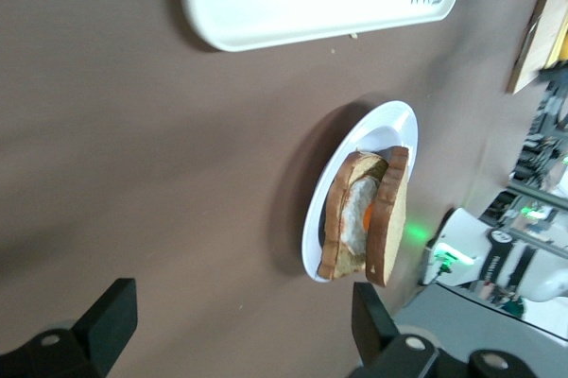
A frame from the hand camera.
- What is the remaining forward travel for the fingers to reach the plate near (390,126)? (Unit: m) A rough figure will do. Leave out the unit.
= 0.25
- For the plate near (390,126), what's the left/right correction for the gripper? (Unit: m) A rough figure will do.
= right 0.14
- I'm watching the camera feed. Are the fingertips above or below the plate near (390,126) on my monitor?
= below
